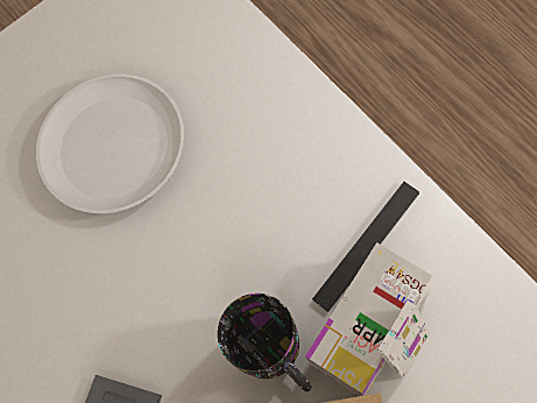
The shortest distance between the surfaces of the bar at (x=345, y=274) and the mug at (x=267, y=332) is 0.03 m.
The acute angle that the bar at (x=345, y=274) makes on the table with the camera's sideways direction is 51°.
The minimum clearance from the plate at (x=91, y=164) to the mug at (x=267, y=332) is 0.18 m.
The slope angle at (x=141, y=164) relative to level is 0°.
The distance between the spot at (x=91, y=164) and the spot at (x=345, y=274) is 0.33 m.
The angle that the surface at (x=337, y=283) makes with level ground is 1°.
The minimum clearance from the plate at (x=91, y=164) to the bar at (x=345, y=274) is 0.22 m.
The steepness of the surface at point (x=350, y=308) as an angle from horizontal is 0°.
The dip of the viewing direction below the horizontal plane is 70°.
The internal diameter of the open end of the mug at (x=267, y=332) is 0.07 m.
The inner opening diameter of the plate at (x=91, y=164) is 0.17 m.
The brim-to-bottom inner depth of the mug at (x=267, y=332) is 0.07 m.
